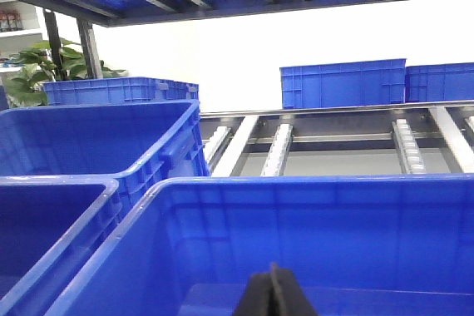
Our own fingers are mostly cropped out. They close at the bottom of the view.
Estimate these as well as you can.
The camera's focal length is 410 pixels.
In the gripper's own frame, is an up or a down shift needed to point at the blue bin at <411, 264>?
Down
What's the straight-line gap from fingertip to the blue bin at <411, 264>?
Roughly 415 millimeters
